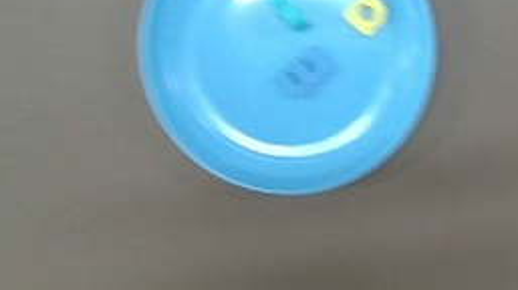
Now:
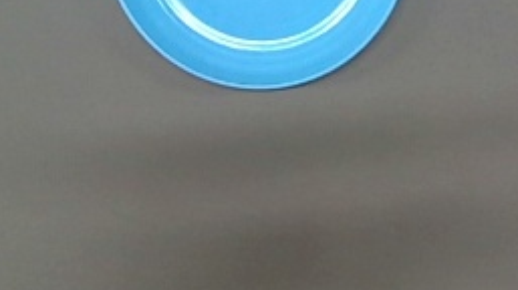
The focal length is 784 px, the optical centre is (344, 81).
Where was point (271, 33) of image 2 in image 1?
[305, 138]
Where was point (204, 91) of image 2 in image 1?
[242, 197]
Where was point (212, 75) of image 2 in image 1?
[249, 183]
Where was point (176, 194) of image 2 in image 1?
out of view
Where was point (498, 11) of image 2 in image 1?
out of view
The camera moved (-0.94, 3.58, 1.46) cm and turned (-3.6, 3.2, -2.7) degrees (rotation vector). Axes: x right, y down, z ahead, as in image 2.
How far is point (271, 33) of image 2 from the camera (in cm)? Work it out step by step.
Same point in image 1: (305, 138)
Lens distortion: small
With the camera's turn undone = (305, 138) rotated by (3.6, -3.2, 2.7) degrees = (260, 86)
Parallax in y = 86 - 33 = 53 px
Pixels from centre = 86 - 81 = 5 px
Depth = (focal length * move down - pixels from centre * move ahead) / parallax = (784 * 3.58 - 5 * 1.46) / 53 = (2806.72 - 7.3) / 53 = 2799.42 / 53 = 52.8 cm
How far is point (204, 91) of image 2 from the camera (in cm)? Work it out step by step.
Same point in image 1: (242, 197)
Lens distortion: small
With the camera's turn undone = (242, 197) rotated by (3.6, -3.2, 2.7) degrees = (194, 142)
Parallax in y = 142 - 91 = 51 px
Pixels from centre = 142 - 81 = 61 px
Depth = (focal length * move down - pixels from centre * move ahead) / parallax = (784 * 3.58 - 61 * 1.46) / 51 = (2806.72 - 89.06) / 51 = 2717.66 / 51 = 53.3 cm
